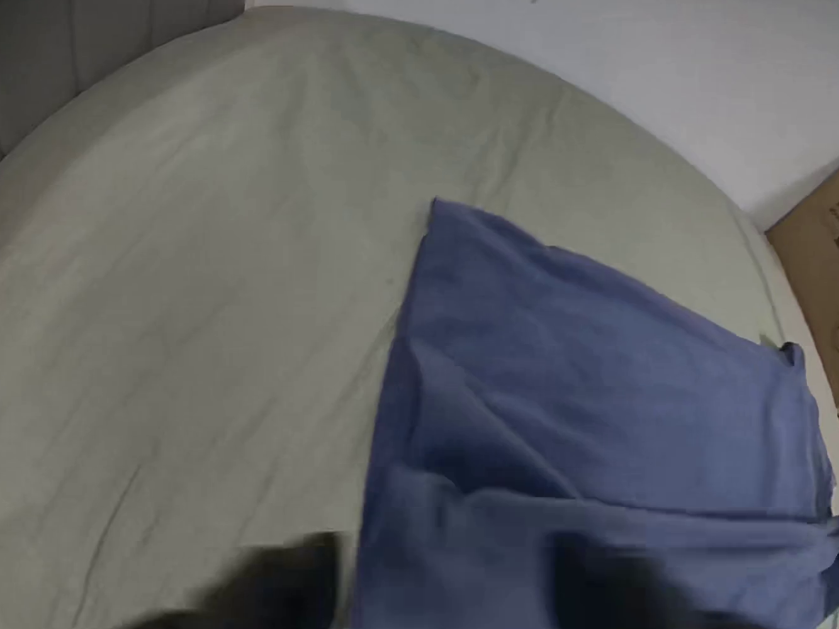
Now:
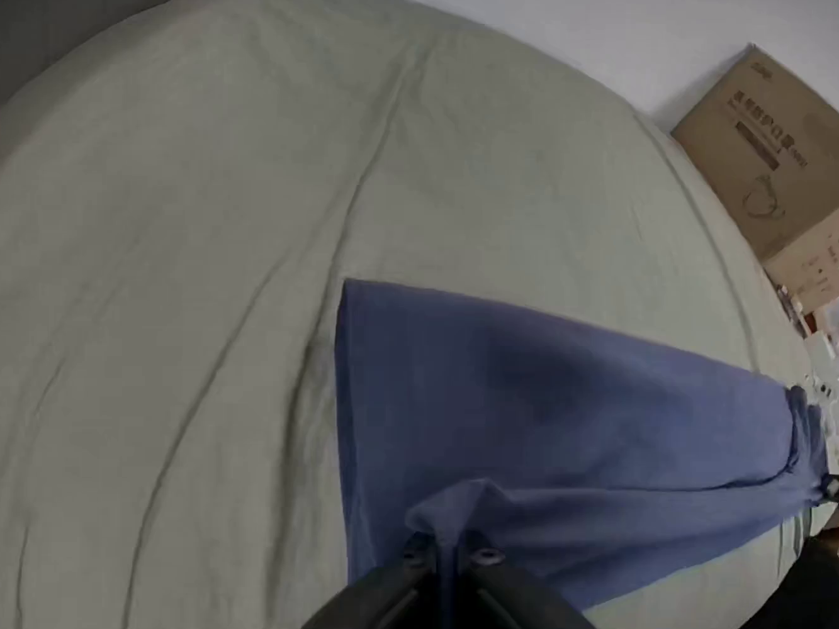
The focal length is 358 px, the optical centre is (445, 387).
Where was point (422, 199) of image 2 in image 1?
[459, 521]
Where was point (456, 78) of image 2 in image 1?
[550, 198]
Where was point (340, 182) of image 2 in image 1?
[343, 496]
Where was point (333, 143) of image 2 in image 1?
[344, 393]
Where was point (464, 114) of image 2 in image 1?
[553, 287]
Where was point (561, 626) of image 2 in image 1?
on the gripper
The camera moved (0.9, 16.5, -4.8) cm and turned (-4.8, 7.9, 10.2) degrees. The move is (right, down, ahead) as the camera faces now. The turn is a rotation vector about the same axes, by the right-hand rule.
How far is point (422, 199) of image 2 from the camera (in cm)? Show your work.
In image 1: (459, 521)
Lens distortion: too large to triangulate
Estimated depth ≈ 20.5 cm
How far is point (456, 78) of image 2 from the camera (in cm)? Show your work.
In image 1: (550, 198)
Lens distortion: too large to triangulate
Estimated depth ≈ 31.9 cm
